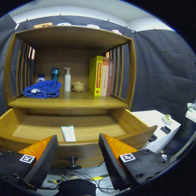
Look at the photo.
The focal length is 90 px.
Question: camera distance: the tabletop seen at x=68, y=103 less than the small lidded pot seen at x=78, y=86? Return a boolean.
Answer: true

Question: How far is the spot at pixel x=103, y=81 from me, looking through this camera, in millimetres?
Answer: 560 millimetres

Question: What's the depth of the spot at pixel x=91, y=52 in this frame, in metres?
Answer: 0.64 metres

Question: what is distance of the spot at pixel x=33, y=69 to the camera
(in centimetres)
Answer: 53 centimetres

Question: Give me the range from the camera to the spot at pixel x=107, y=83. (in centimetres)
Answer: 57 centimetres

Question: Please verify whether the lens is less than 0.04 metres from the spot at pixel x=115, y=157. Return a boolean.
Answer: false

